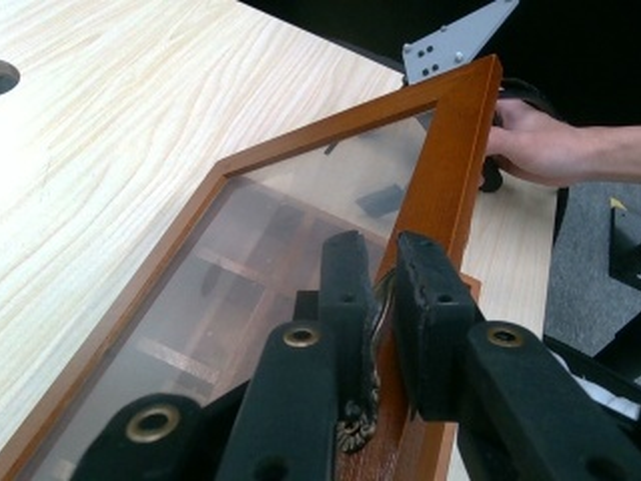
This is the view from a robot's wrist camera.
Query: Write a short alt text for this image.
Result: Dark gripper jaws grasping the handle of a wooden-framed clear panel on a pale table.
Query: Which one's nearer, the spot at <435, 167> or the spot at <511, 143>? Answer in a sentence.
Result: That would be the spot at <435, 167>.
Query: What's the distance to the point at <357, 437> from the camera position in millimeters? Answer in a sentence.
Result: That's 84mm.
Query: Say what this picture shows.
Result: A dark gripper is holding an ornate metal handle on a wooden-framed, clear-paneled lid or door, while a person's hand is visible behind it.
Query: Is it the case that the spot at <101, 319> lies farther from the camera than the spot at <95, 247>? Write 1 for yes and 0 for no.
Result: 0
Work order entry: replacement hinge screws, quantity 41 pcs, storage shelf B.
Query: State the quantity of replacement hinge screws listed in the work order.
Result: The work order lists 41 pcs of replacement hinge screws.
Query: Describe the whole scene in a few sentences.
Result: A pair of dark gripper jaws closes around a decorative metal handle on a reddish-brown wooden frame with a see-through panel, and compartments are visible through the panel. The piece is on a table with a pale wood-grain top. A person's hand and forearm reach in from the right, near a grey metal bracket, with a grey floor beyond.
